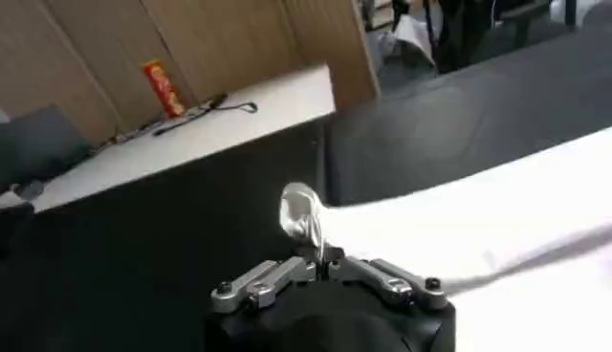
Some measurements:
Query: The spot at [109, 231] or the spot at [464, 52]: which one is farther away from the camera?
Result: spot at [464, 52]
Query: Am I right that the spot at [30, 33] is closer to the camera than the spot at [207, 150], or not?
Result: Nope
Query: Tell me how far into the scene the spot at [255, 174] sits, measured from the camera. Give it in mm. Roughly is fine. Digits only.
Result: 519
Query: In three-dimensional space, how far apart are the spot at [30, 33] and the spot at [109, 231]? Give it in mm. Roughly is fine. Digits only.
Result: 1444
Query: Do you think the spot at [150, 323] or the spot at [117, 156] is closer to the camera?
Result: spot at [150, 323]
